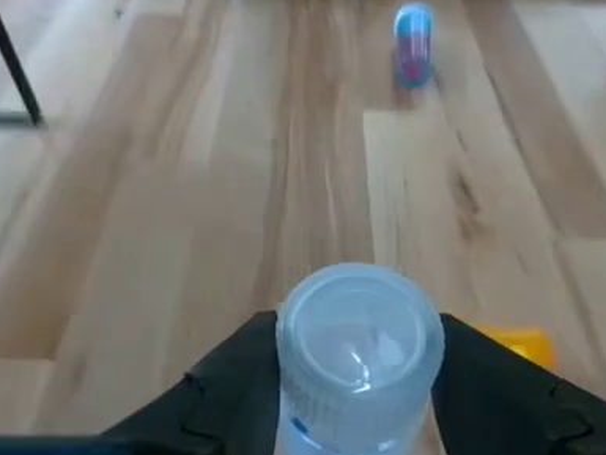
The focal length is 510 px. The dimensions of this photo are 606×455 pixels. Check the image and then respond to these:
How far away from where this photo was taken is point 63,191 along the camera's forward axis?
271 millimetres

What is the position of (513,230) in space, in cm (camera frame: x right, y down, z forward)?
(10.7, 0.2, 25.5)

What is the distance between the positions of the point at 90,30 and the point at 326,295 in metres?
0.359

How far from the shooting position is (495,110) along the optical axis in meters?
0.322

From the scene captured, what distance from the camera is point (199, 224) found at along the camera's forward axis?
256mm

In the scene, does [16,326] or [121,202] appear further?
[121,202]

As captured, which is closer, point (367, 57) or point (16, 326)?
point (16, 326)

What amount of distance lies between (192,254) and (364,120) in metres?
0.138

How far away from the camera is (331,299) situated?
100 millimetres

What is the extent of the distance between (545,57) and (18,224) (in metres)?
0.356

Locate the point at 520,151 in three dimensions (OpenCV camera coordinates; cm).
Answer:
(12.7, -4.4, 29.6)

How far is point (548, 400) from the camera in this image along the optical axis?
0.066 m

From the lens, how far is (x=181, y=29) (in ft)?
1.263

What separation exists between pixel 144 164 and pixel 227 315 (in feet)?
0.366

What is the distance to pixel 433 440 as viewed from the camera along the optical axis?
18.5 centimetres

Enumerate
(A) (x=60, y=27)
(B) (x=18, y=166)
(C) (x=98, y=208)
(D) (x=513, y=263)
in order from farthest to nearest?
(A) (x=60, y=27), (B) (x=18, y=166), (C) (x=98, y=208), (D) (x=513, y=263)

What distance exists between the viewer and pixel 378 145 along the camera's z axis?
29.8cm

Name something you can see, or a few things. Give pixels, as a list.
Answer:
- clear bottle [359,375]
